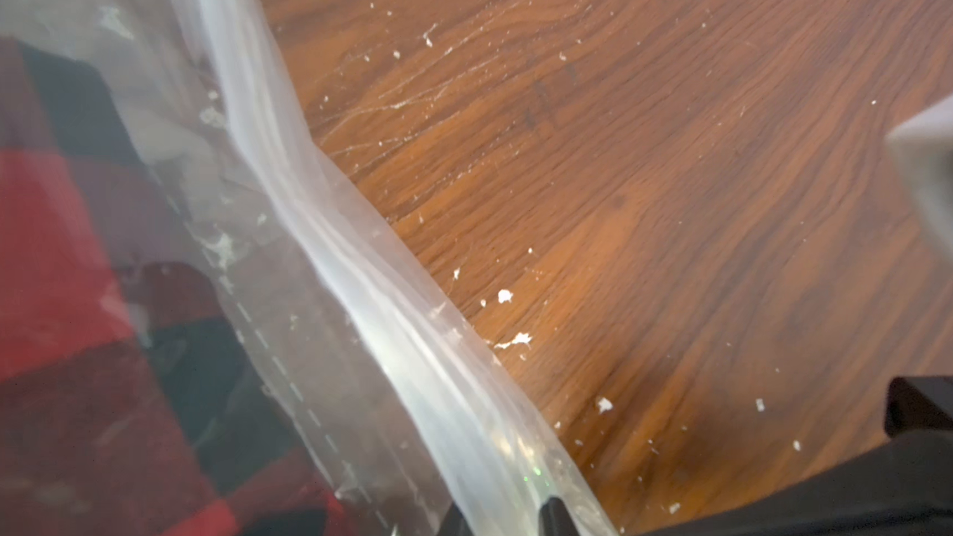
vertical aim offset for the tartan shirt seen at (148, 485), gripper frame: 0.7 cm up
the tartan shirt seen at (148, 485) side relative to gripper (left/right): left
